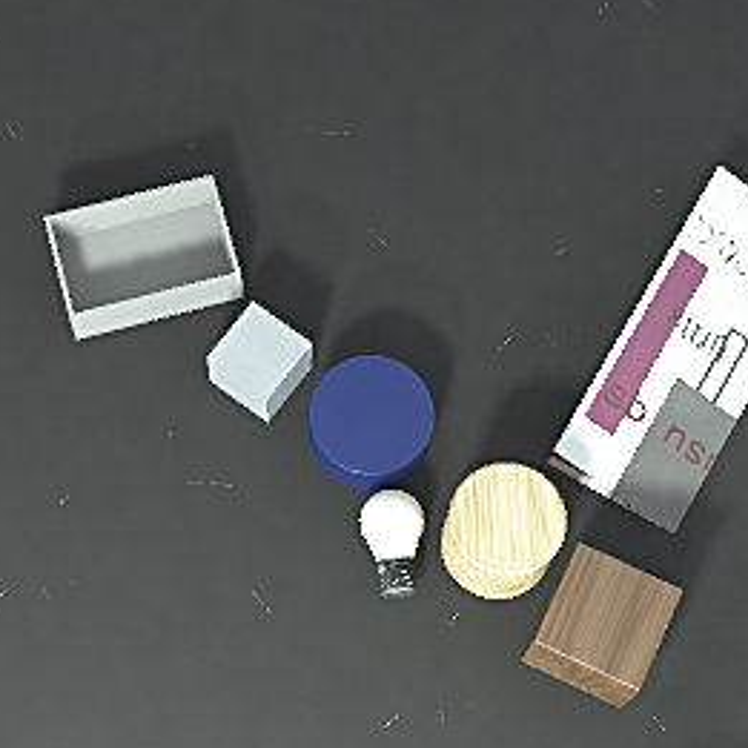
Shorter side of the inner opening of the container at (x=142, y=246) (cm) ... 4.2
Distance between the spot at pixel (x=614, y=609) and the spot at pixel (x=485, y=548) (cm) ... 5.3
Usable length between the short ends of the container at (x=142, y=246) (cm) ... 6.8
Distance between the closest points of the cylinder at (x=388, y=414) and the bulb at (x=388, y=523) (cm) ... 0.4
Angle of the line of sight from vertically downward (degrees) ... 19
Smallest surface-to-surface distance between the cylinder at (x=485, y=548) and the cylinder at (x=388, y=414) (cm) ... 2.2
